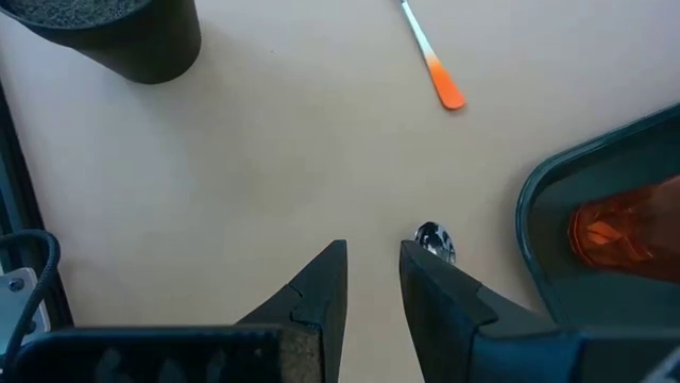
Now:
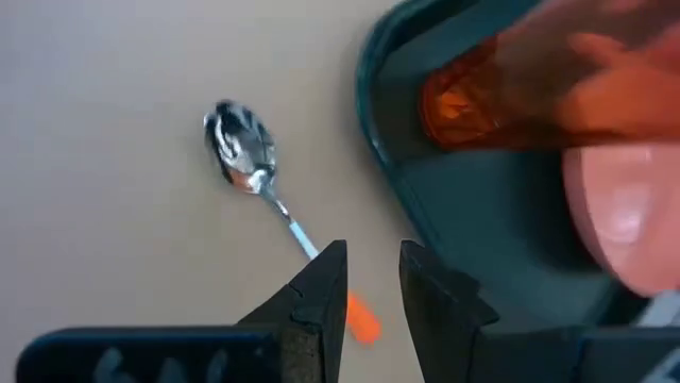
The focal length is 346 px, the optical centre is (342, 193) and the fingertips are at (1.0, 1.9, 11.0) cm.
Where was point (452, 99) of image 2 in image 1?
[601, 229]
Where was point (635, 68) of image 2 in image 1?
out of view
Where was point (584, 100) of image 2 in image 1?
out of view
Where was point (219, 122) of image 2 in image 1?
[425, 236]
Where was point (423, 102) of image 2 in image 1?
[574, 228]
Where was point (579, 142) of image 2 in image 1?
out of view
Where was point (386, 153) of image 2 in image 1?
[536, 266]
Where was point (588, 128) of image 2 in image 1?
out of view
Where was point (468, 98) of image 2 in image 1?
[617, 230]
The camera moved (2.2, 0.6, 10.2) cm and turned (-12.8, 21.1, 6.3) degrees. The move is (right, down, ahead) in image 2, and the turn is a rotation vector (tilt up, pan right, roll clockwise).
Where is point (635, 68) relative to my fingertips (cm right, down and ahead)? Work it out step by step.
Match in image 1: out of view, so can't triangulate
Depth ≈ 13.1 cm
Right of the camera ≈ 11.3 cm
Down from the camera ≈ -4.8 cm
From the fingertips = (right, down, depth) − fingertips = (11.3, -4.8, 13.1) − (1.0, 1.9, 11.0) = (10.3, -6.7, 2.1) cm
If I closed now, would that point be between the fingertips? no
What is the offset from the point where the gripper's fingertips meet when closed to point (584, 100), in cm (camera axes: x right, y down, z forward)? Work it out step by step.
Match in image 1: out of view, so can't triangulate
Depth ≈ 14.9 cm
Right of the camera ≈ 10.6 cm
Down from the camera ≈ -4.1 cm
From the fingertips = (right, down, depth) − fingertips = (10.6, -4.1, 14.9) − (1.0, 1.9, 11.0) = (9.6, -6.0, 3.9) cm
If I closed now, would that point be between the fingertips? no
